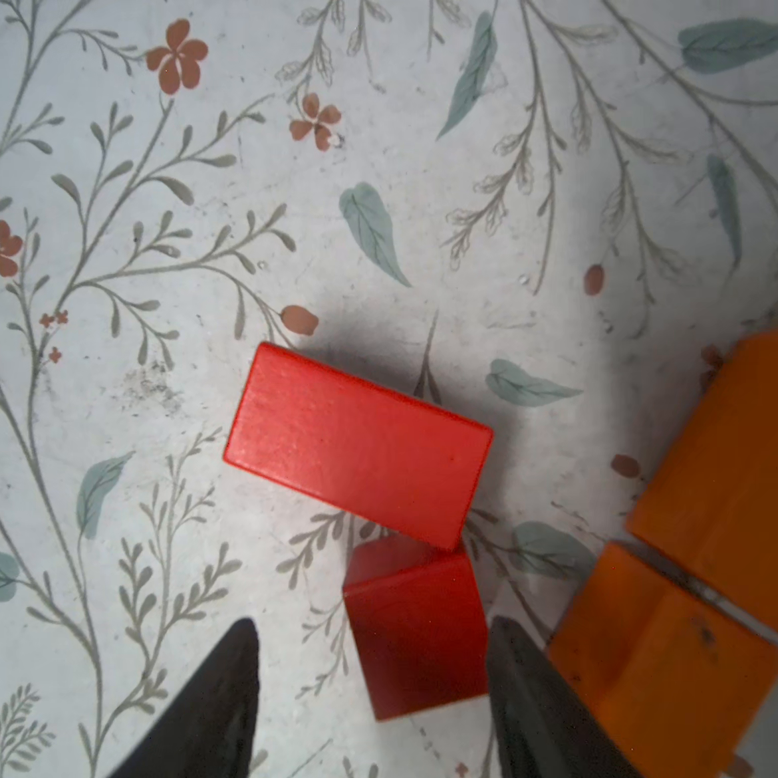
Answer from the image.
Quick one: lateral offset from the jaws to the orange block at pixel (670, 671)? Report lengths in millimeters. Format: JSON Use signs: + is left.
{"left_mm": -64}
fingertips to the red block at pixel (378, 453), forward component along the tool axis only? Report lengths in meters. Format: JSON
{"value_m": 0.022}
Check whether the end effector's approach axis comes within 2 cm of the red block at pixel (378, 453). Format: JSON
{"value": false}
